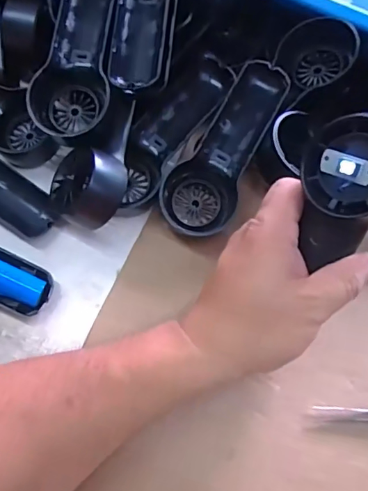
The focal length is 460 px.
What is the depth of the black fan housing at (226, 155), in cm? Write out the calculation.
Edges: (285, 72), (176, 230)
Physical size: about 15.7 cm
Size in the image = sqrt((285 - 176)^2 + (230 - 72)^2) = 192 px
Depth = focal length * physical size / size in the image = 460 * 15.7 / 192 = 37.6 cm
